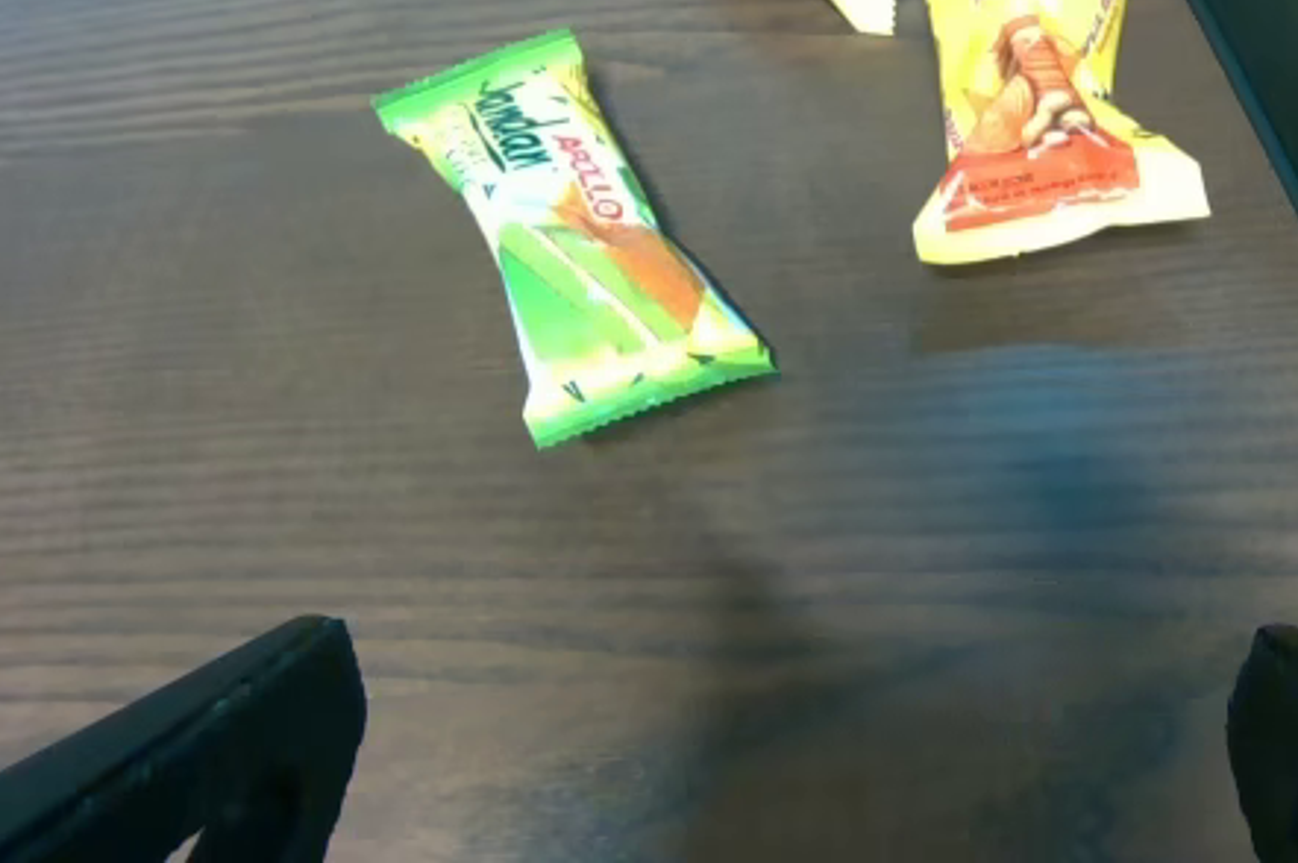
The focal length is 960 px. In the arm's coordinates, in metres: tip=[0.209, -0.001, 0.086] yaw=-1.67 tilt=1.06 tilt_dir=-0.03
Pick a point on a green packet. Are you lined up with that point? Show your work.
Green packet: at (635, 336)
Going straight down, the gripper lands at: (842, 820)
Error right in the image ≈ -0.042 m
Error up in the image ≈ 0.094 m
Image right, in the arm's axes = (cos(yaw), sin(yaw)) = (cos(-1.67), sin(-1.67)) = (-0.099, -0.995)
Image up, in the arm's axes = (-sin(yaw), cos(yaw)) = (0.995, -0.099)
Move = error right · image right + error up · image up = -0.042 · (-0.099, -0.995) + 0.094 · (0.995, -0.099) = (0.098, 0.032) m
Goal = tip + move = (0.209, -0.001) + (0.098, 0.032) = (0.307, 0.031) m
Length of the move = √(0.098² + 0.032²) = 0.103 m
Lined up (within 0.02 m)? 0.103 ≥ 0.02, so no
